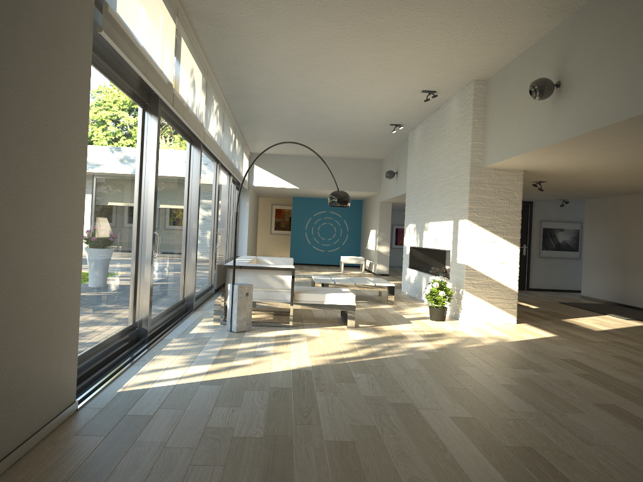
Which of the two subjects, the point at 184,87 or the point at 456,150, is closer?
the point at 184,87

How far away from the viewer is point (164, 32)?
4565mm

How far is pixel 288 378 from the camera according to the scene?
3.91 meters

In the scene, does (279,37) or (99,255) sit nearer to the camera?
(99,255)

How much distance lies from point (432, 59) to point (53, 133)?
185 inches

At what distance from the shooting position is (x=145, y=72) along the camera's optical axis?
4.02m

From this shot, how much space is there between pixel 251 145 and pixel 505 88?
7.79 metres

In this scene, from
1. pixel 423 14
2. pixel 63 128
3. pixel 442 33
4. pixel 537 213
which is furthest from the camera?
pixel 537 213

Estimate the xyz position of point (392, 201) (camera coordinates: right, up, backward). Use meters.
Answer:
(1.81, 0.83, -14.17)

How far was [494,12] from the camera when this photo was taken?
16.2ft

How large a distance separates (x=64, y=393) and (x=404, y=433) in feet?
5.80

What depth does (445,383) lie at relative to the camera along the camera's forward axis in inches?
156

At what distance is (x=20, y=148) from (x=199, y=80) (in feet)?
14.2

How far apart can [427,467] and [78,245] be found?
207 centimetres

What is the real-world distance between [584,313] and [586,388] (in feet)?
16.3

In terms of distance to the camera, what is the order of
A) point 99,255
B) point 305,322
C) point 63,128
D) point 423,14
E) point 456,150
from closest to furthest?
point 63,128 < point 99,255 < point 423,14 < point 305,322 < point 456,150

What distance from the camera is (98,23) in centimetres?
330

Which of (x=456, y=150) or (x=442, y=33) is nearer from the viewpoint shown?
(x=442, y=33)

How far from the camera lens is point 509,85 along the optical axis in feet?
20.5

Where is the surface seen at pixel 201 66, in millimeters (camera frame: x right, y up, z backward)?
(-1386, 1933, -6417)

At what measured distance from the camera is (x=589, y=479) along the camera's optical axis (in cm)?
244

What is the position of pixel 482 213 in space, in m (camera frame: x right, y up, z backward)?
(2.03, 0.25, -7.01)

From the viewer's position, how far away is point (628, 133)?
4541 mm
